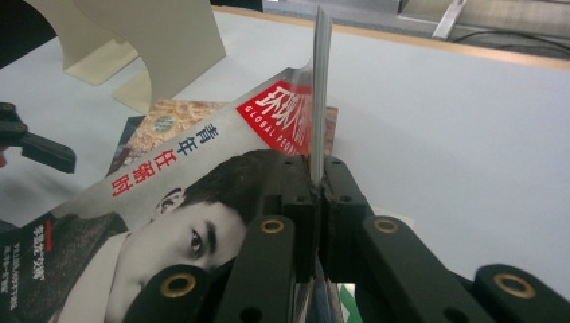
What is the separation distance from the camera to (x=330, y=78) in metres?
0.338

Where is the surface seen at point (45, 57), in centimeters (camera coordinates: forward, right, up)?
(46.7, -38.5, 16.7)

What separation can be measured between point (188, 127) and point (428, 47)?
11.81 inches

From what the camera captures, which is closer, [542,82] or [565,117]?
[565,117]

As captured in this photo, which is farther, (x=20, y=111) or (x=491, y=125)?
(x=20, y=111)

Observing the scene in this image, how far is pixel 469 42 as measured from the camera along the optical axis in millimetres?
1392

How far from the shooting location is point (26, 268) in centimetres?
20.4

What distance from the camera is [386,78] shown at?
32.6 centimetres

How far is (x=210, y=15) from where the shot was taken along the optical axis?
350 millimetres

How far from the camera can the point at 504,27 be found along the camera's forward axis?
56.22 inches

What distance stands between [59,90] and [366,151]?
0.416 metres

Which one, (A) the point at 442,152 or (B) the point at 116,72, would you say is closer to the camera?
(A) the point at 442,152

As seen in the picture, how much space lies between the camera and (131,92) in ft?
1.219

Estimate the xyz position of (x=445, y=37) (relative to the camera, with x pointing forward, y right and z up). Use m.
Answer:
(1.381, 0.767, 0.590)

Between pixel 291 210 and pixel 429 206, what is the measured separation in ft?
0.618

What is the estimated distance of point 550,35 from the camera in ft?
4.409

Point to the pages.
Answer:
(320, 81)

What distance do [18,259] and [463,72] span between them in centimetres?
43.6
